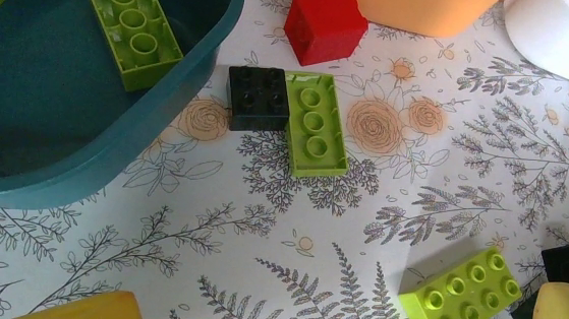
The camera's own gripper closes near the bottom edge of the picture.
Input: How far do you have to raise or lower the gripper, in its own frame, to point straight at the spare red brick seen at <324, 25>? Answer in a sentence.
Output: In gripper coordinates, the vertical correction needed to align with the spare red brick seen at <324, 25> is 42mm up.
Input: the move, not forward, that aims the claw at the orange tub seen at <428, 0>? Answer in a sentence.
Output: For a straight-on approach to the orange tub seen at <428, 0>, shift the end effector 61mm right and 55mm up.
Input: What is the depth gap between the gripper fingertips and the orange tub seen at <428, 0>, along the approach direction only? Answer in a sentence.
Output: The approach depth from the fingertips to the orange tub seen at <428, 0> is about 207mm.
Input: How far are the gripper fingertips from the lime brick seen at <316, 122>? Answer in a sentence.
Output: From the fingertips, the distance to the lime brick seen at <316, 122> comes to 156mm.
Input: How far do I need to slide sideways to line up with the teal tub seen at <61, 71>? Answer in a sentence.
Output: To line the gripper up with the teal tub seen at <61, 71>, it needs to move 143mm left.
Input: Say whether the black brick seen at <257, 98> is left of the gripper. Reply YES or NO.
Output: YES
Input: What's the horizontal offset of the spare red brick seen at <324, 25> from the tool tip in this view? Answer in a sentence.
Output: The side-to-side move that centers the gripper on the spare red brick seen at <324, 25> is 6mm left.
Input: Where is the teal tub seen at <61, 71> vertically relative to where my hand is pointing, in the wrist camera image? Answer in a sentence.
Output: In tool coordinates, the vertical delta from the gripper's pointing axis to the teal tub seen at <61, 71> is 25mm up.
